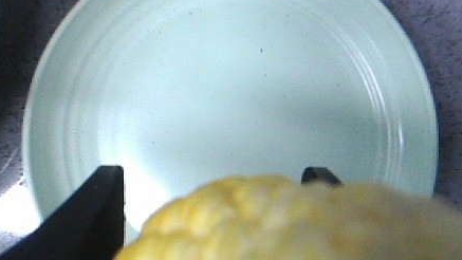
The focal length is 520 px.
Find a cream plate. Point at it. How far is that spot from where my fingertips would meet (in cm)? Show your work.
Where the fingertips would meet: pixel (218, 205), depth ≈ 12.0 cm
Cream plate: pixel (223, 56), depth ≈ 27.9 cm
Ahead = object depth - fingertip depth = 27.9 - 12.0 = 15.9 cm
Right of the fingertips ≈ 0.3 cm
Down from the fingertips ≈ -3.9 cm
Distance = sqrt(ahead^2 + right^2 + down^2) = sqrt(15.9^2 + 0.3^2 + (-3.9)^2) = 16.4 cm
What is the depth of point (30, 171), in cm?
24.9
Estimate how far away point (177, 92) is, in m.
0.276
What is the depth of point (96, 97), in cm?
27.1
